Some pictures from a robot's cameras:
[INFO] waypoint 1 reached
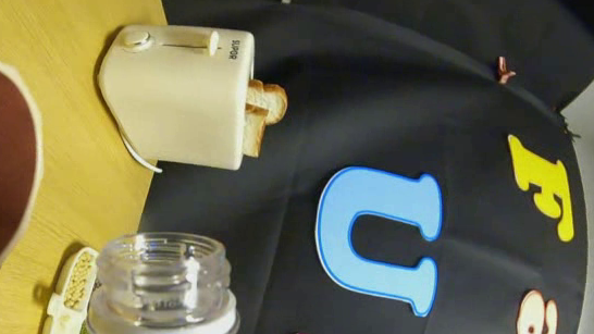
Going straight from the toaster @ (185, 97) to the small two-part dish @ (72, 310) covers twenty-eight centimetres.
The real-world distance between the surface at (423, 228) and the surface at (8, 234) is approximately seventy-nine centimetres.
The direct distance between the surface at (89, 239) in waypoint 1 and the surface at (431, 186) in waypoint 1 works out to seventy-three centimetres.
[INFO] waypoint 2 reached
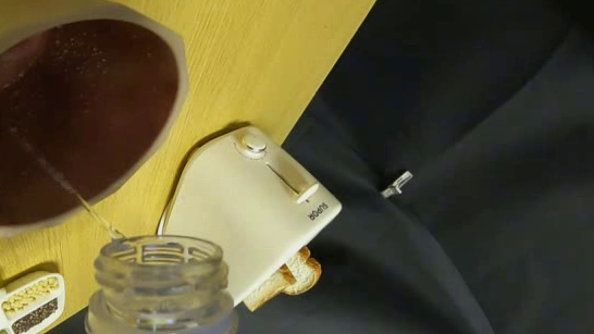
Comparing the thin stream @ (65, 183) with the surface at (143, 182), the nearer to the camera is the thin stream @ (65, 183).
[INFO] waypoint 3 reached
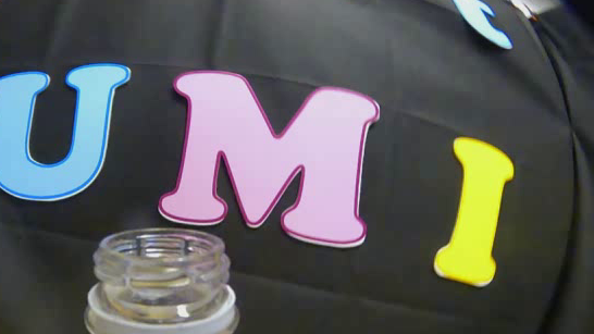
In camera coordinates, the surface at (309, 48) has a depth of sixty-five centimetres.
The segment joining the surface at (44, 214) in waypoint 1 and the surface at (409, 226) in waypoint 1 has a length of sixty-nine centimetres.
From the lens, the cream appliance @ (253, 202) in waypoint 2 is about thirty-seven centimetres away.
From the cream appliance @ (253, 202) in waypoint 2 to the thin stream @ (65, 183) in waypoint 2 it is twenty-seven centimetres.
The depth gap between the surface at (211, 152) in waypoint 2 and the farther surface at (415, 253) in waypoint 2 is sixty-five centimetres.
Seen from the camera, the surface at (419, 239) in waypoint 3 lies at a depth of sixty-one centimetres.
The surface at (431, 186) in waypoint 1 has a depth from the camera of eighty-two centimetres.
